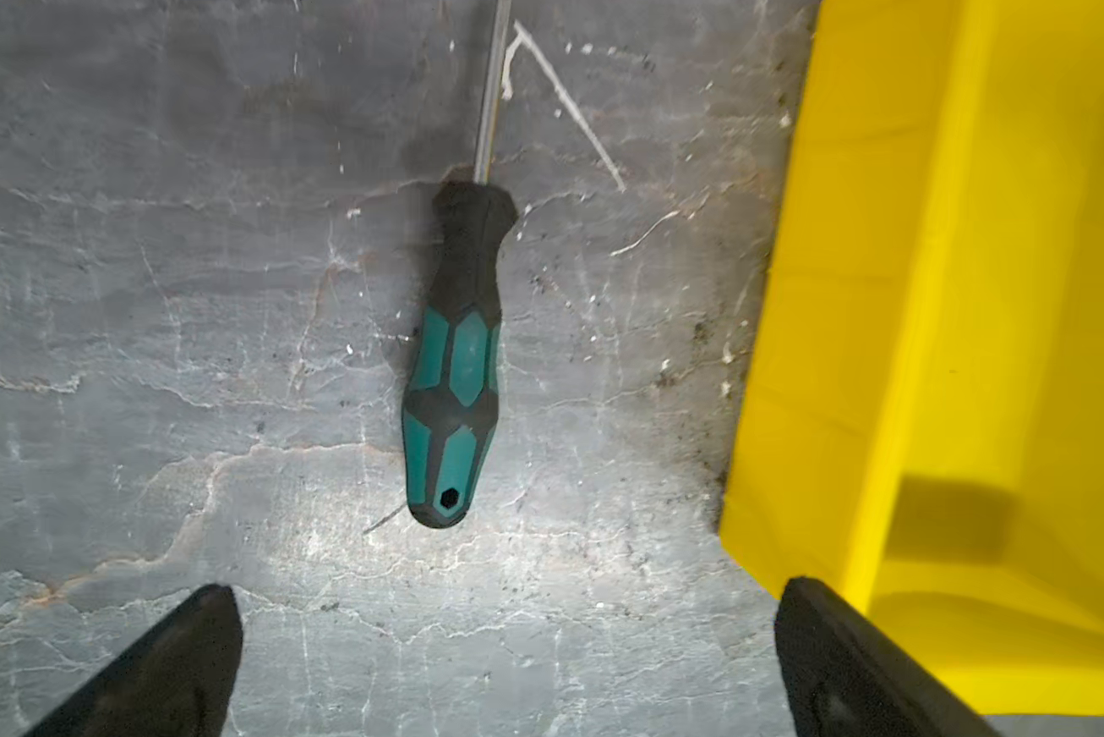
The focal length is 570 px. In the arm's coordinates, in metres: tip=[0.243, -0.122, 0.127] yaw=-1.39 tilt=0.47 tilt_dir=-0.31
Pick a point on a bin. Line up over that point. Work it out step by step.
Bin: at (1046, 256)
Where the gripper would land: (439, 459)
Error right in the picture ≈ 0.292 m
Error up in the picture ≈ 0.063 m
Picture right, in the arm's axes = (cos(yaw), sin(yaw)) = (cos(-1.39), sin(-1.39)) = (0.180, -0.984)
Picture up, in the arm's axes = (-sin(yaw), cos(yaw)) = (0.984, 0.180)
Move = error right · picture right + error up · picture up = 0.292 · (0.180, -0.984) + 0.063 · (0.984, 0.180) = (0.115, -0.276) m
New position = tip + move = (0.243, -0.122) + (0.115, -0.276) = (0.358, -0.398) m
Distance to move = √(0.115² + (-0.276)²) = 0.299 m
Lined up to begin with (within 0.02 m)? 0.299 ≥ 0.02, so no
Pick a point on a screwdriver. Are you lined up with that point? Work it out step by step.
Screwdriver: at (448, 409)
Where the gripper would land: (439, 459)
Error right in the picture ≈ 0.003 m
Error up in the picture ≈ 0.016 m
Picture right, in the arm's axes = (cos(yaw), sin(yaw)) = (cos(-1.39), sin(-1.39)) = (0.180, -0.984)
Picture up, in the arm's axes = (-sin(yaw), cos(yaw)) = (0.984, 0.180)
Move = error right · picture right + error up · picture up = 0.003 · (0.180, -0.984) + 0.016 · (0.984, 0.180) = (0.016, 0.000) m
New position = tip + move = (0.243, -0.122) + (0.016, 0.000) = (0.259, -0.122) m
Distance to move = √(0.016² + 0.000²) = 0.016 m
Lined up (within 0.02 m)? 0.016 < 0.02, so yes
